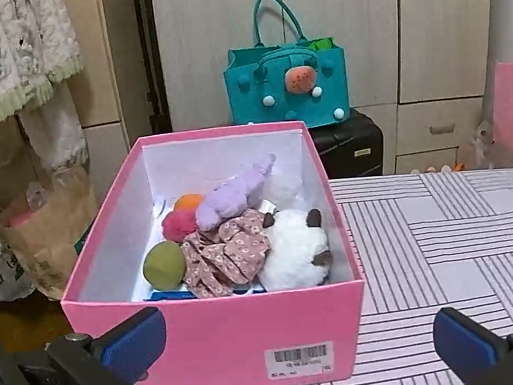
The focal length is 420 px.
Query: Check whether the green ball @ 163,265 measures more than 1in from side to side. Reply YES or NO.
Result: YES
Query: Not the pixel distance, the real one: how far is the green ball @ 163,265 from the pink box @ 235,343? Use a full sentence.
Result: The distance of the green ball @ 163,265 from the pink box @ 235,343 is about 5in.
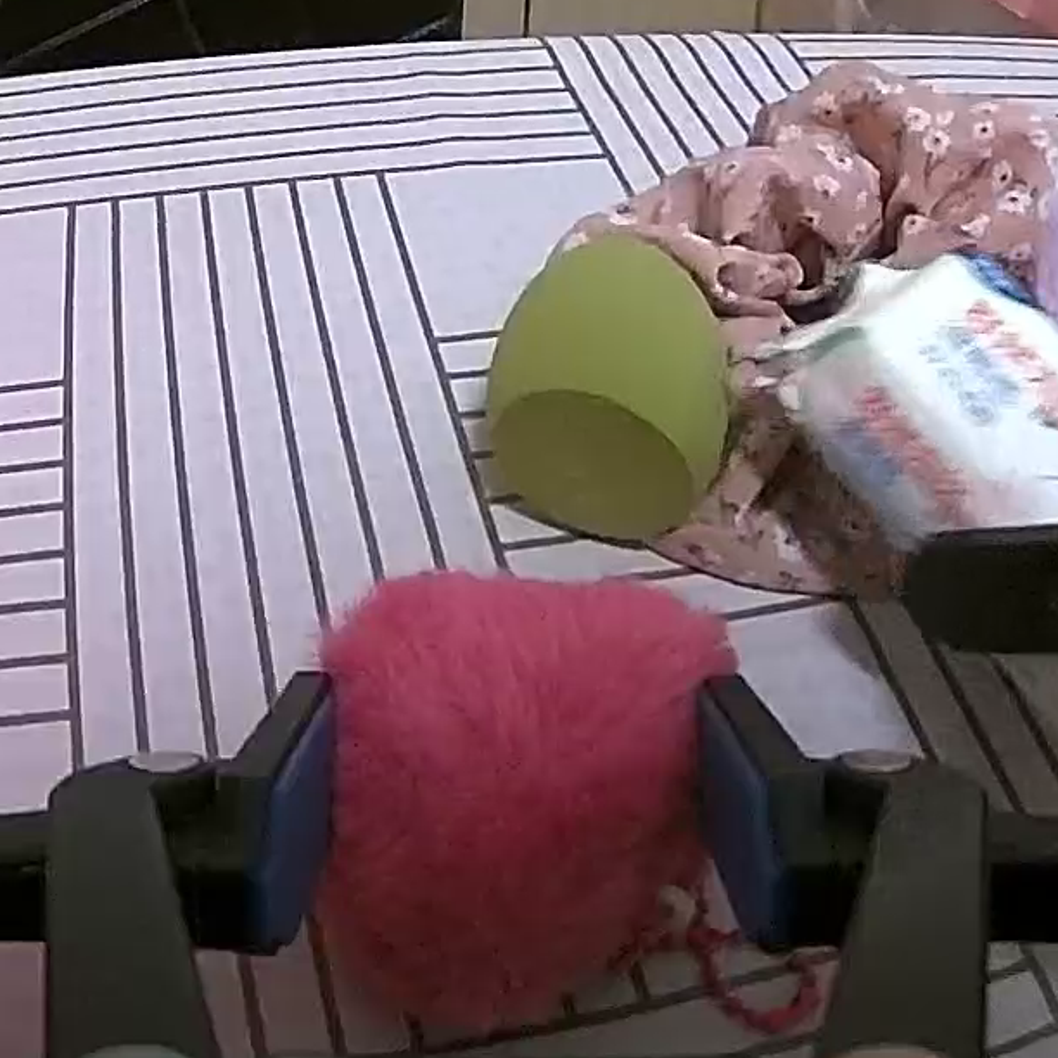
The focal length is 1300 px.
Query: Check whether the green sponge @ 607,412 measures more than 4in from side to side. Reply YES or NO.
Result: NO
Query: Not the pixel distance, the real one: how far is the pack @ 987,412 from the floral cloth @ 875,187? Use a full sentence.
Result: The distance of the pack @ 987,412 from the floral cloth @ 875,187 is about 3in.
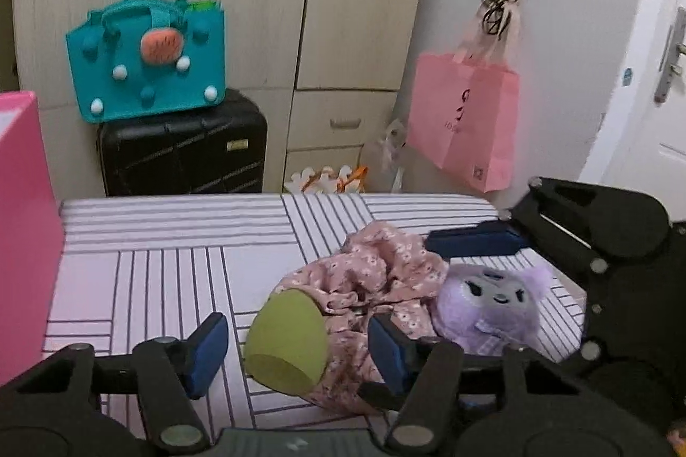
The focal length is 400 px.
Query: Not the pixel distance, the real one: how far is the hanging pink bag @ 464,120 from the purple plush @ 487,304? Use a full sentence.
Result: The distance of the hanging pink bag @ 464,120 from the purple plush @ 487,304 is about 27in.
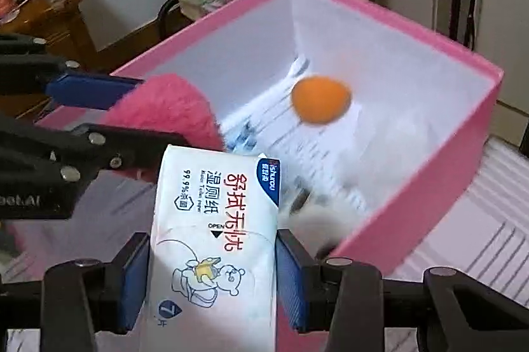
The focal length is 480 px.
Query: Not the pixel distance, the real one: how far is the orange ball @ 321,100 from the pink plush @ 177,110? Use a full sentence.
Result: The distance of the orange ball @ 321,100 from the pink plush @ 177,110 is about 8in.
